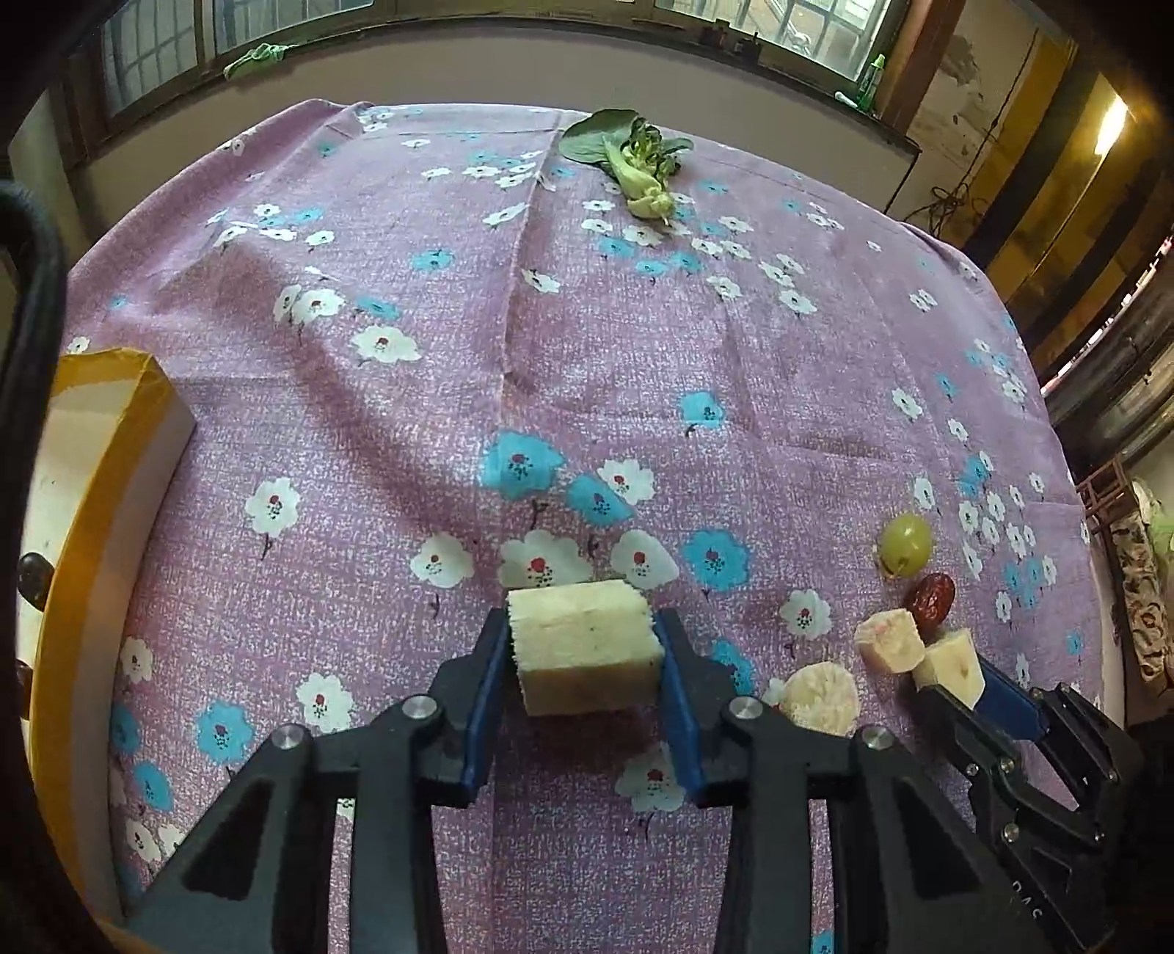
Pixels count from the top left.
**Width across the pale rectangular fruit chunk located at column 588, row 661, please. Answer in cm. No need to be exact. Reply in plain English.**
The breadth of the pale rectangular fruit chunk located at column 588, row 661 is about 3 centimeters.

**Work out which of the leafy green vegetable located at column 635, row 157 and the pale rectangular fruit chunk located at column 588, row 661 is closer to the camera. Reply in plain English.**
In the depth comparison of the leafy green vegetable located at column 635, row 157 and the pale rectangular fruit chunk located at column 588, row 661, the closer one is the pale rectangular fruit chunk.

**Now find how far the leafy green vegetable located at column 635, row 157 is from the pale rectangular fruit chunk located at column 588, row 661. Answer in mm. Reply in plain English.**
The distance separating the pale rectangular fruit chunk located at column 588, row 661 and the leafy green vegetable located at column 635, row 157 is roughly 337 millimeters.

